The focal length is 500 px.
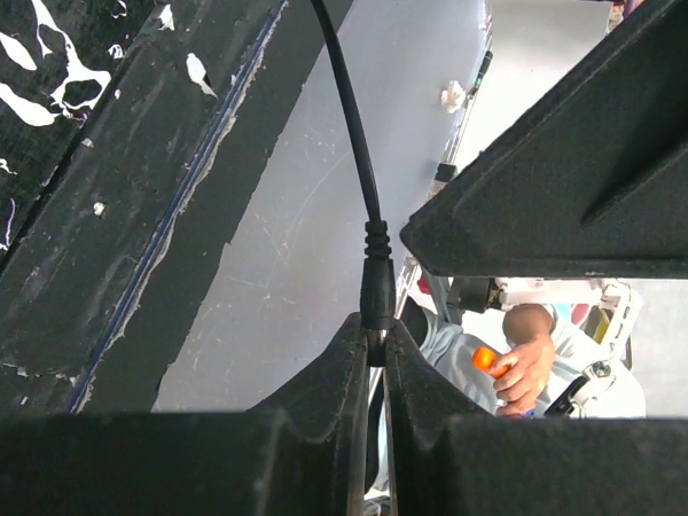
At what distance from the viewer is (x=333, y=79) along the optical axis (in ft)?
1.310

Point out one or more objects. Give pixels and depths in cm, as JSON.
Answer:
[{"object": "black barrel plug", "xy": [376, 292], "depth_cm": 12.0}]

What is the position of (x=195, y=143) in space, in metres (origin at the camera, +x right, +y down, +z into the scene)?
(-0.081, -0.063, 0.282)

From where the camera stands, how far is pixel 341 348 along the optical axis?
112 millimetres

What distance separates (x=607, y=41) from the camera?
0.084 meters

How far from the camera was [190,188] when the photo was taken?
0.935 feet

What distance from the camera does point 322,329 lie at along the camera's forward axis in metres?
0.502

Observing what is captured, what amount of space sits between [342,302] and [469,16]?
48.1 cm

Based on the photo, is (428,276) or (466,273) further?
(428,276)

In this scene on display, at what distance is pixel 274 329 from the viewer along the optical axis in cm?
41.1

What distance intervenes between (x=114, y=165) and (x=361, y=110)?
27.5 centimetres

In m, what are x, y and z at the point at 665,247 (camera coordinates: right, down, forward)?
(0.062, -0.002, 0.091)

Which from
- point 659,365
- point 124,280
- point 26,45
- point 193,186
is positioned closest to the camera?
point 26,45

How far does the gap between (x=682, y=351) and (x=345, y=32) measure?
7.580 ft

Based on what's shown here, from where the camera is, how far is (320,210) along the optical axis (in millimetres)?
437

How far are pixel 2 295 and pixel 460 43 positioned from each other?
2.208ft

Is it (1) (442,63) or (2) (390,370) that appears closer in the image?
(2) (390,370)

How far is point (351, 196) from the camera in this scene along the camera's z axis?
48.9 cm
